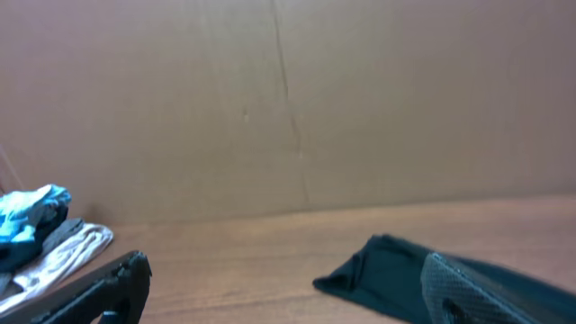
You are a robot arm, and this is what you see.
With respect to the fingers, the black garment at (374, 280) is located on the right.
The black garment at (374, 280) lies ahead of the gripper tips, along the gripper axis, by 24.5 cm.
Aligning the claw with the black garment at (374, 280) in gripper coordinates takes 13.0 cm right and 26.6 cm down.
